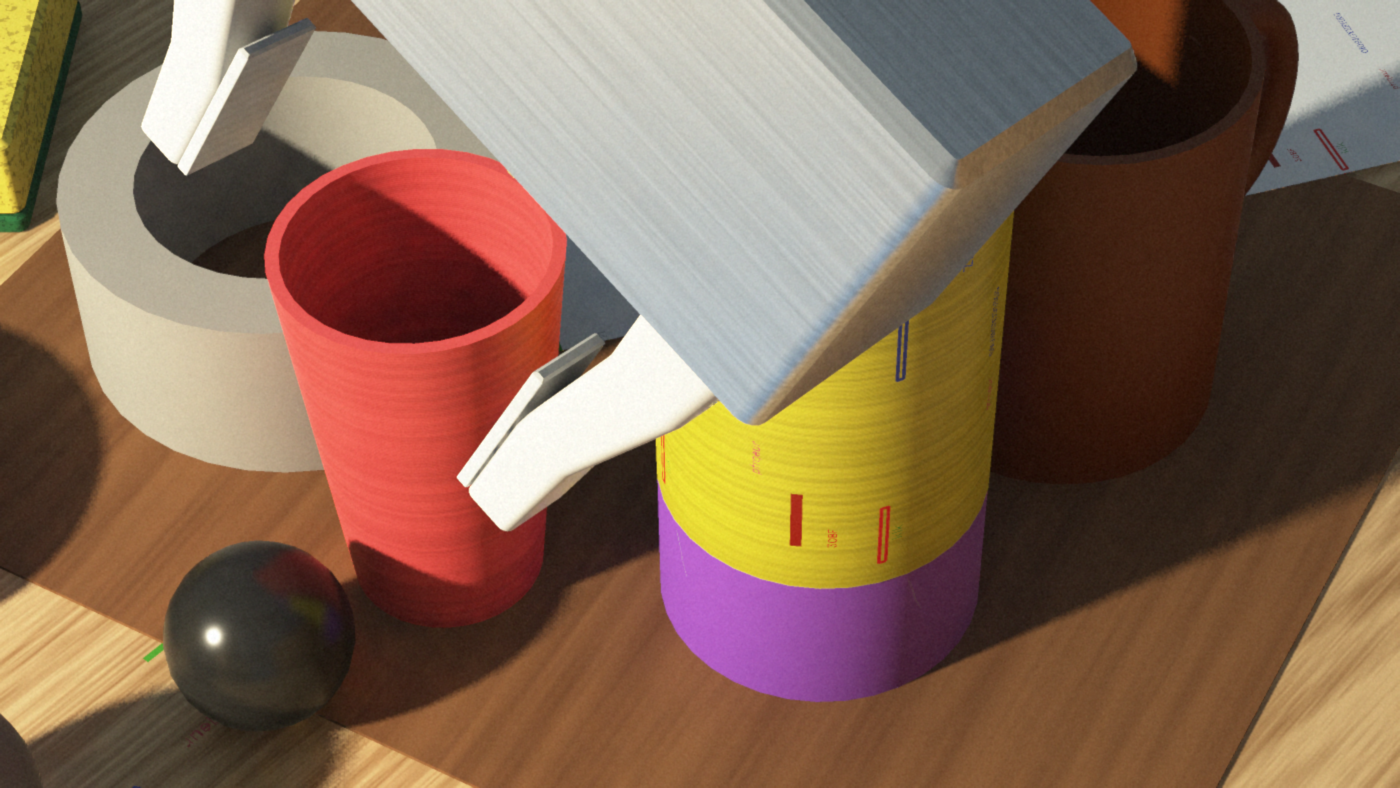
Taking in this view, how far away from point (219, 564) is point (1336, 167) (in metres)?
0.33

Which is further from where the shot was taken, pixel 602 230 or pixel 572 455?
pixel 572 455

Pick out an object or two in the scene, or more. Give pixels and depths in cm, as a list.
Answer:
- ball [259,636]: 62.9 cm

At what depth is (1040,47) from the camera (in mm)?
362

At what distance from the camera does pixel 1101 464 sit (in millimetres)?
705

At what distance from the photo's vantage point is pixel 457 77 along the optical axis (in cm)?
38.4

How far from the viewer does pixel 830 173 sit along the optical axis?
13.83 inches

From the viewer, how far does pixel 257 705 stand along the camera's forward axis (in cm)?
63.4

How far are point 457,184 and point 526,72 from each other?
273 mm

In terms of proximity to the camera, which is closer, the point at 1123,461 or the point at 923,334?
the point at 923,334

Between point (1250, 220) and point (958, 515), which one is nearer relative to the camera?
point (958, 515)

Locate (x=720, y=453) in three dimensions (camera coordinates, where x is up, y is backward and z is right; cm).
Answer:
(-1.3, -61.4, 0.4)

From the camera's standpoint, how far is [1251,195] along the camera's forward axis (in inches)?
30.79

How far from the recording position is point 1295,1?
2.757 feet

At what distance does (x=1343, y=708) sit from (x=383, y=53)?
295mm

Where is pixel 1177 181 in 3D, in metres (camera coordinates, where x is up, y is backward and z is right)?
(0.047, -0.643, 0.106)

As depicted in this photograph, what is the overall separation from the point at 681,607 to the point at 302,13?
0.26 metres

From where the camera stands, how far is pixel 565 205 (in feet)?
1.25
